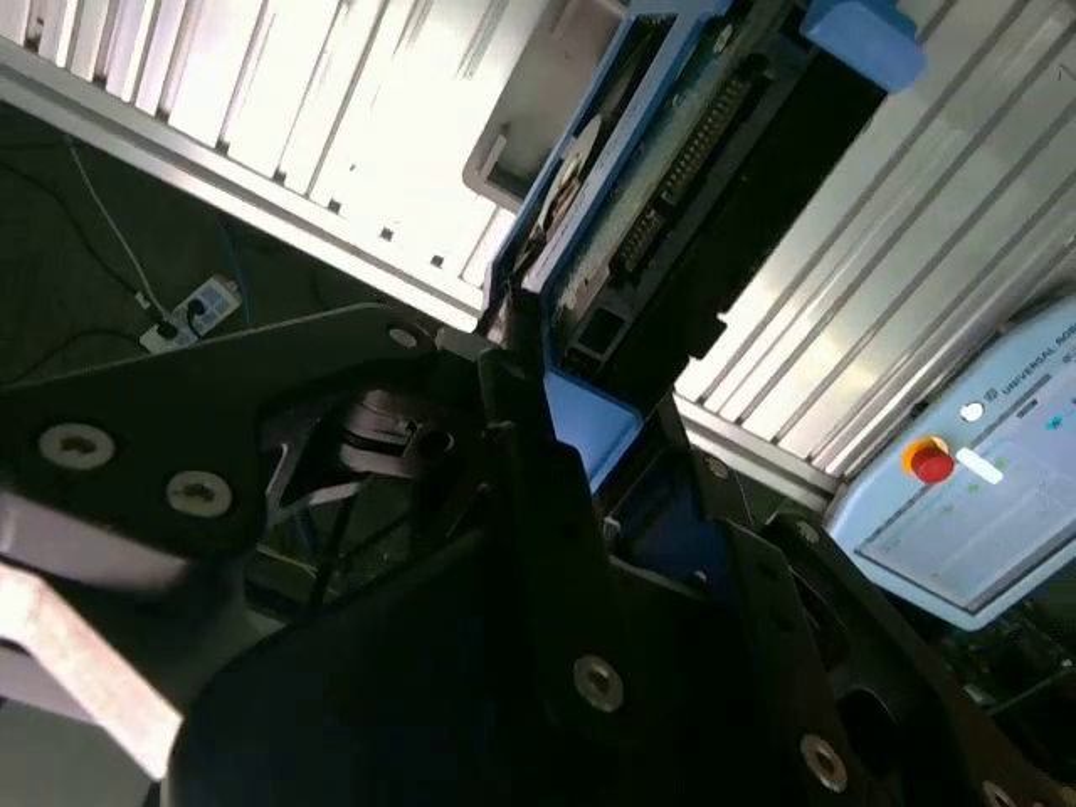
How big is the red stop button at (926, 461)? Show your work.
Actual size ≈ 3.8 cm
Opposite edges: (917, 477), (941, 438)
Size in pixels = √((941 − 917)² + (477 − 438)²) = 46 px
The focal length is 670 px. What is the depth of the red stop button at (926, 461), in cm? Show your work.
Depth = focal length × actual size / size in pixels = 670 × 3.8 / 46 = 55.3 cm
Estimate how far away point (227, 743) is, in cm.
5.2
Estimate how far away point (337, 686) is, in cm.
6.0
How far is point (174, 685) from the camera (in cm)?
5.9
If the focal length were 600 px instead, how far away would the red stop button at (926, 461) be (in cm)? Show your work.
Depth = focal length × actual size / size in pixels = 600 × 3.8 / 46 = 49.6 cm
